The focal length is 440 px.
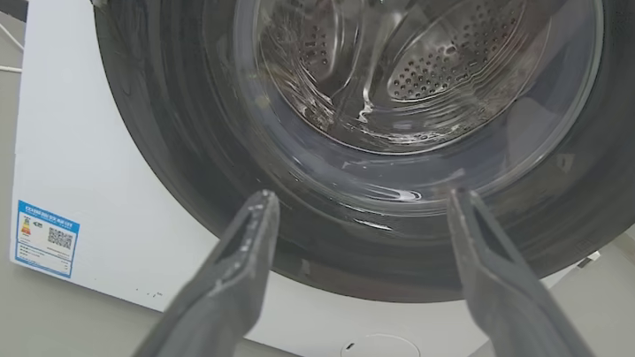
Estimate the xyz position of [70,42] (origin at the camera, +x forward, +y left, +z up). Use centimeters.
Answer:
(41.3, 21.9, 12.2)

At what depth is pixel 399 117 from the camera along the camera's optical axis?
0.472 meters

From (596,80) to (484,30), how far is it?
11.1cm

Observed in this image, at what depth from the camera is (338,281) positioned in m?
0.480

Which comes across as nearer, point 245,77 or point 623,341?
point 245,77

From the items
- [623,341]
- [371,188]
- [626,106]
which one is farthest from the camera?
[623,341]

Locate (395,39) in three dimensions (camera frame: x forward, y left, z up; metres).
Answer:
(0.421, -0.077, 0.137)

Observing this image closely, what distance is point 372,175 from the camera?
1.556 feet

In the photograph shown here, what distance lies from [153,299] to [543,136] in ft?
1.757

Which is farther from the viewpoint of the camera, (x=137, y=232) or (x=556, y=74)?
(x=137, y=232)

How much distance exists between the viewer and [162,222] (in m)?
0.532

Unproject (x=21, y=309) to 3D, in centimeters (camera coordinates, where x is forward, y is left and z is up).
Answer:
(60.1, 37.8, -16.9)

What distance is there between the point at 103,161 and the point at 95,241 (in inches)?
5.15

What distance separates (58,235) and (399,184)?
1.377ft

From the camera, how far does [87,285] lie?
621 mm

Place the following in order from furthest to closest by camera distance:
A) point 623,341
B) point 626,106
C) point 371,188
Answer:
point 623,341 → point 371,188 → point 626,106

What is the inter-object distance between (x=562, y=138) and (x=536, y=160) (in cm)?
3.3

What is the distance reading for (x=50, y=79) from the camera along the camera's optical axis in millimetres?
439

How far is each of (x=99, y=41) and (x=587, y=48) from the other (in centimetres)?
40.6

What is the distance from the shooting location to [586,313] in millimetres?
1104

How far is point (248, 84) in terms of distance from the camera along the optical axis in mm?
429

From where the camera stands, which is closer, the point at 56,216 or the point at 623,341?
the point at 56,216

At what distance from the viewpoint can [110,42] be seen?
37.8cm
